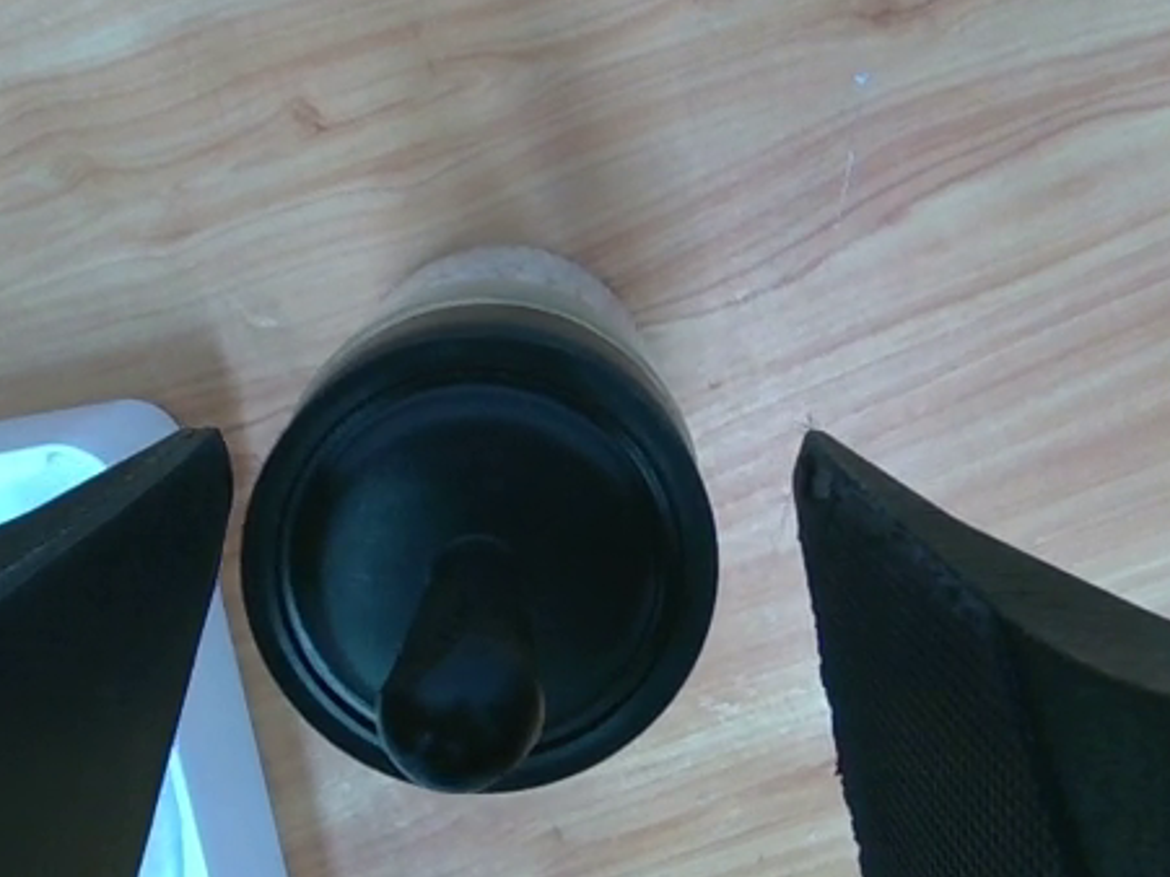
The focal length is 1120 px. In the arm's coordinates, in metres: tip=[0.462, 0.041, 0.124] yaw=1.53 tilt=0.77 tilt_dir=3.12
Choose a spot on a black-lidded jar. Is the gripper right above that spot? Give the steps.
Black-lidded jar: pixel (483, 522)
Spot straight below the gripper: (500, 456)
Offset right in the picture ≈ -0.001 m
Offset up in the picture ≈ -0.004 m
Picture right, in the arm's axes = (cos(yaw), sin(yaw)) = (cos(1.53), sin(1.53)) = (0.041, 0.999)
Picture up, in the arm's axes = (-sin(yaw), cos(yaw)) = (-0.999, 0.041)
Move = offset right · picture right + offset up · picture up = -0.001 · (0.041, 0.999) + (-0.004) · (-0.999, 0.041) = (0.004, -0.001) m
New position = tip + move = (0.462, 0.041) + (0.004, -0.001) = (0.466, 0.040) m
Length of the move = √(0.004² + (-0.001)²) = 0.004 m
Lined up (within 0.02 m)? 0.004 < 0.02, so yes
